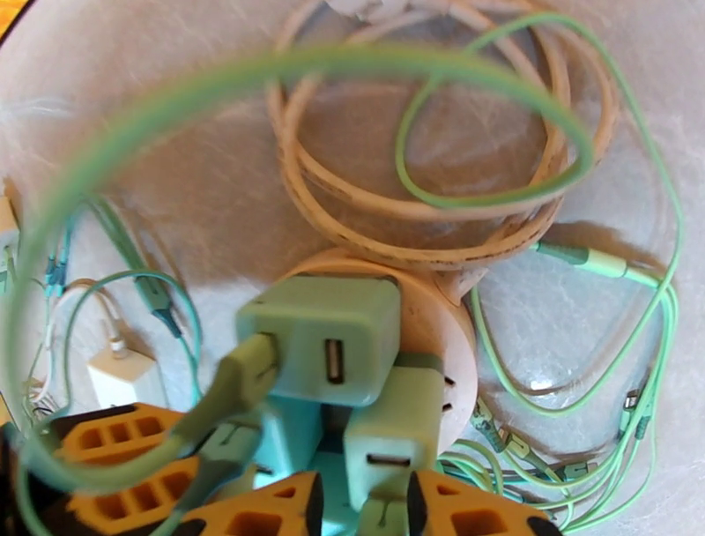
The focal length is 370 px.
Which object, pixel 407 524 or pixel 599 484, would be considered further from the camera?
pixel 599 484

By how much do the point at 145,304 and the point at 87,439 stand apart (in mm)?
102

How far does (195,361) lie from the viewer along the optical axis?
0.617ft

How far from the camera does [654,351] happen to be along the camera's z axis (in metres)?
0.139

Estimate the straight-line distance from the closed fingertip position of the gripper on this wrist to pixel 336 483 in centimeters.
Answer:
3.6

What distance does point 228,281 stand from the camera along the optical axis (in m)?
0.174

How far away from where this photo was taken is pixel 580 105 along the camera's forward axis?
4.51 inches

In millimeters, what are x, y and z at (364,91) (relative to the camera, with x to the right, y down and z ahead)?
(-1, -78, 132)

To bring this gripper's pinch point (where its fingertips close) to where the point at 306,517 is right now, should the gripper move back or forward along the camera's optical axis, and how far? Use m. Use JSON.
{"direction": "back", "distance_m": 0.022}

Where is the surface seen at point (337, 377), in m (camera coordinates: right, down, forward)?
(-0.007, 0.022, 0.089)

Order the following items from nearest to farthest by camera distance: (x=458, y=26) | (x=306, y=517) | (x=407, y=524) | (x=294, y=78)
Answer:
(x=306, y=517) → (x=407, y=524) → (x=458, y=26) → (x=294, y=78)

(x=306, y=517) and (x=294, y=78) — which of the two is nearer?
(x=306, y=517)

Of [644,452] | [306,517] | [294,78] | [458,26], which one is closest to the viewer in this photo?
[306,517]

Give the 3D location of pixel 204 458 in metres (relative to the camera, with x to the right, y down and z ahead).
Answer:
(-0.044, 0.046, 0.086)

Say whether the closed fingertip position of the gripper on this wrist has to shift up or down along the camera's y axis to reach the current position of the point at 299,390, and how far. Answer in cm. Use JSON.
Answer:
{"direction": "up", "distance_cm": 2.3}

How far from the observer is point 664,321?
130 mm

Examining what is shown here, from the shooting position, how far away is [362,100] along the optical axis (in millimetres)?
134

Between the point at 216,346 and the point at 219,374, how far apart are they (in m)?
0.127

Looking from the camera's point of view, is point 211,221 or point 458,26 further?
point 211,221

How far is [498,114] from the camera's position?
0.409 ft

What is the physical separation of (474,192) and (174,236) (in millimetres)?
147

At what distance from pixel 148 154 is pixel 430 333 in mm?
166

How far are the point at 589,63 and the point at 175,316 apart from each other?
0.241m

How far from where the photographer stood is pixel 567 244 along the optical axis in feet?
0.443

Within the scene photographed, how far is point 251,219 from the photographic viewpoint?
0.526 ft

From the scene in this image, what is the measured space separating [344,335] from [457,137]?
0.092 meters

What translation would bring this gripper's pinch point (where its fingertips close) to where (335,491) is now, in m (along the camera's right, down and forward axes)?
(-0.013, 0.022, 0.025)
